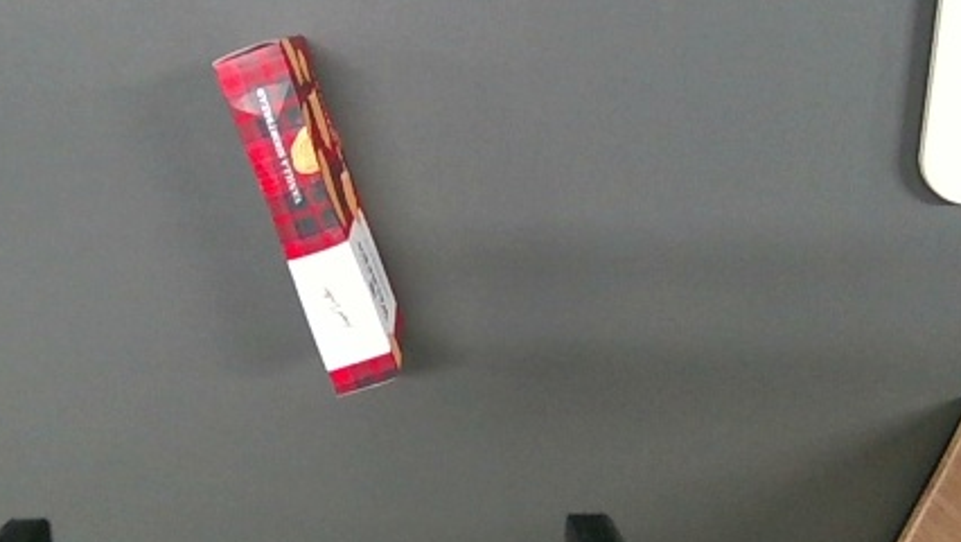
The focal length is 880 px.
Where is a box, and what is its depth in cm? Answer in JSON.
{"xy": [312, 217], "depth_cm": 50.8}
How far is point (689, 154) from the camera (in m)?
0.591
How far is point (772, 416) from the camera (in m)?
0.632
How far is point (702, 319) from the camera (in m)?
0.617
